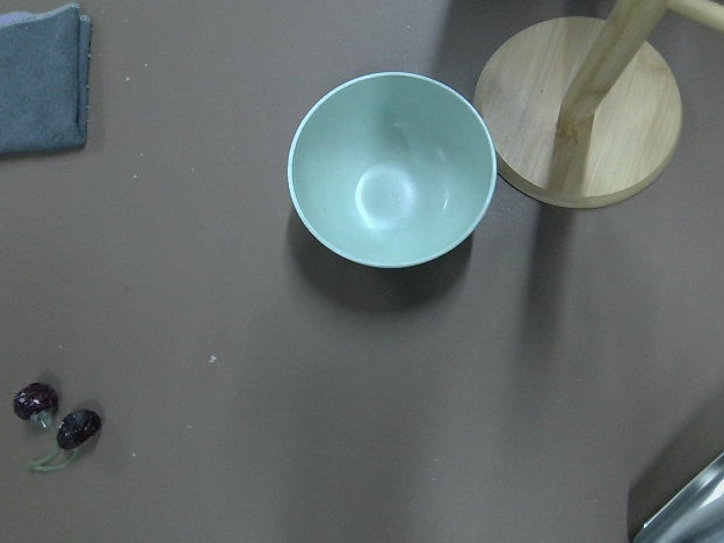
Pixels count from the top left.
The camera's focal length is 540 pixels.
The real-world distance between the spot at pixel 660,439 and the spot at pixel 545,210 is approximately 170 millimetres.
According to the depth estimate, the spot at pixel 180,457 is 371 millimetres from the camera.
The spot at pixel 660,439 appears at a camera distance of 350 millimetres.
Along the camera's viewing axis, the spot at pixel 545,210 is 387 millimetres out.
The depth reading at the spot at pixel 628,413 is 355 millimetres.
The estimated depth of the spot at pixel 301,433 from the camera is 368 millimetres.
